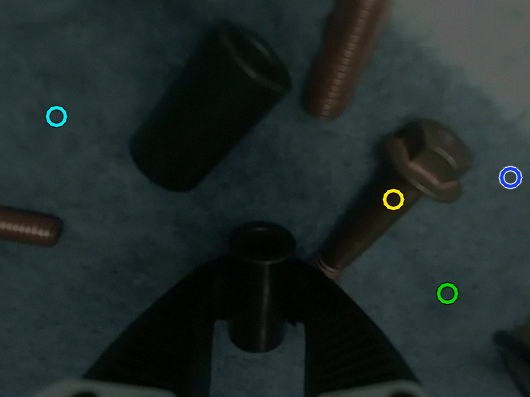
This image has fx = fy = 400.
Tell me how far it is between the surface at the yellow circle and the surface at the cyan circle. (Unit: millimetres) 82 mm.
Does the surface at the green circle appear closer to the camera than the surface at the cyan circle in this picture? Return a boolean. False
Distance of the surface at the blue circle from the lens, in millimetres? 100 mm.
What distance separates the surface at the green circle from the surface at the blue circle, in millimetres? 50 mm.
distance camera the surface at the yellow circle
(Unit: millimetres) 95 mm.
